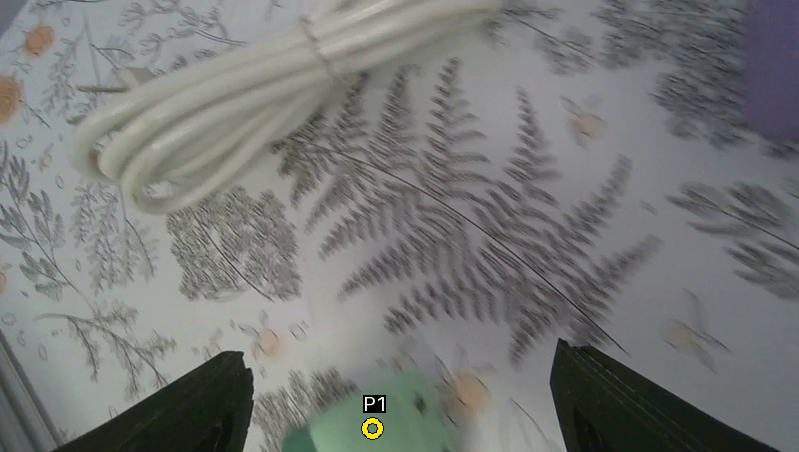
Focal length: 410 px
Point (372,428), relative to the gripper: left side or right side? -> left
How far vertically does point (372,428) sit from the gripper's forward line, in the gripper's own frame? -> 0.032 m down
